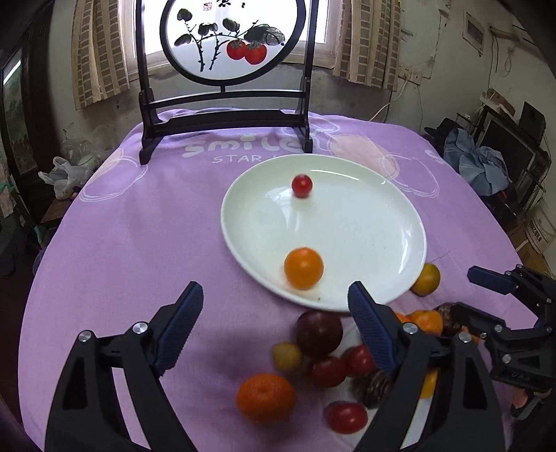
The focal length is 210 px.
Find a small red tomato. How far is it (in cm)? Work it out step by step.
Location: (301, 186)
Edge pixels: (301, 174), (301, 198)
Apparent size = 198 - 174 = 24 px
True size ~ 3.3 cm
Depth = focal length * true size / apparent size = 210 * 3.3 / 24 = 28.9 cm
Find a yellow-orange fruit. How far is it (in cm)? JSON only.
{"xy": [426, 279], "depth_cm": 18.9}
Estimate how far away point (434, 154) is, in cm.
45.8
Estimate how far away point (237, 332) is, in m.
0.175
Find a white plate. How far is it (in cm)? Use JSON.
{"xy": [382, 223], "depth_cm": 26.9}
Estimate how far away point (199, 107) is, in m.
0.893
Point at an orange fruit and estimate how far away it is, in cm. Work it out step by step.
Location: (303, 268)
Edge pixels: (288, 253), (317, 282)
Apparent size = sqrt((317 - 288)**2 + (282 - 253)**2) = 41 px
True size ~ 3.8 cm
Depth = focal length * true size / apparent size = 210 * 3.8 / 41 = 19.5 cm
